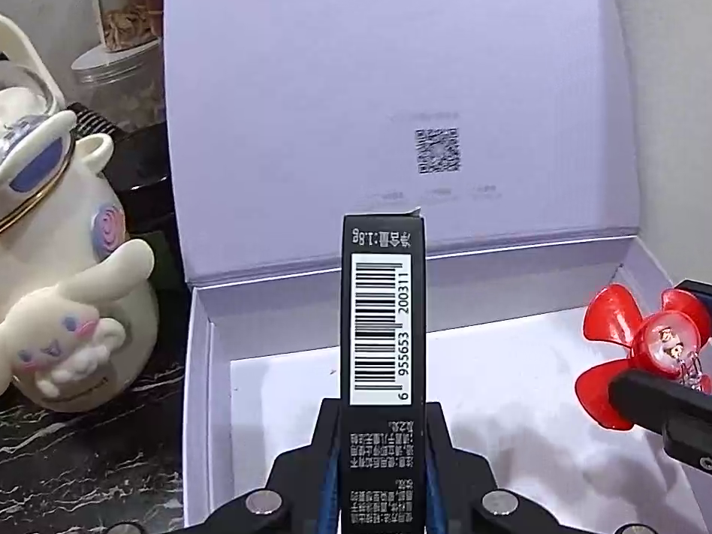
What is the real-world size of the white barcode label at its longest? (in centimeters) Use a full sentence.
In the real world, the longest dimension of the white barcode label is about 3 cm.
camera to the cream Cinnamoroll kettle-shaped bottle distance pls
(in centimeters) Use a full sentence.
In camera coordinates, the cream Cinnamoroll kettle-shaped bottle has a depth of 12 cm.
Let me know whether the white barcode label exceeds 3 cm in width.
No.
